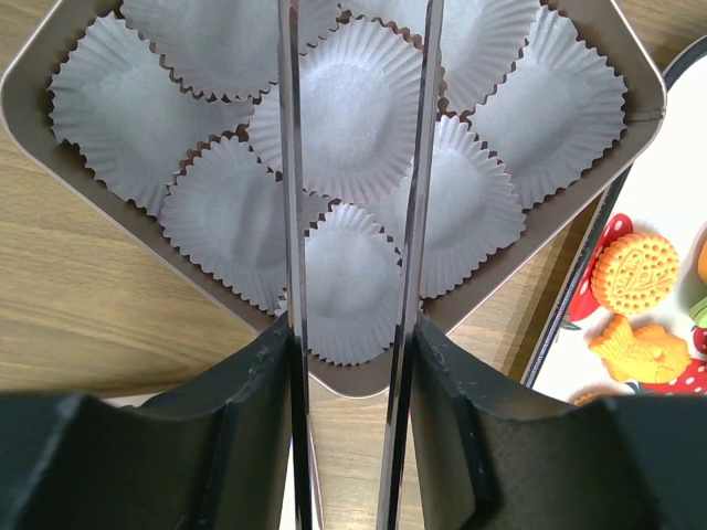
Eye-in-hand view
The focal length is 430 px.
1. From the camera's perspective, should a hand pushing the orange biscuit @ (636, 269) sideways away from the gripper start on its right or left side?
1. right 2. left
2
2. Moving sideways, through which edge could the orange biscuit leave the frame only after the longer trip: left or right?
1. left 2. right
1
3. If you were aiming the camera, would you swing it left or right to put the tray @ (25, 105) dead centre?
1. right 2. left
2
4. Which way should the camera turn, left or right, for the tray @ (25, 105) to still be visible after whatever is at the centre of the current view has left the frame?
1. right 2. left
2
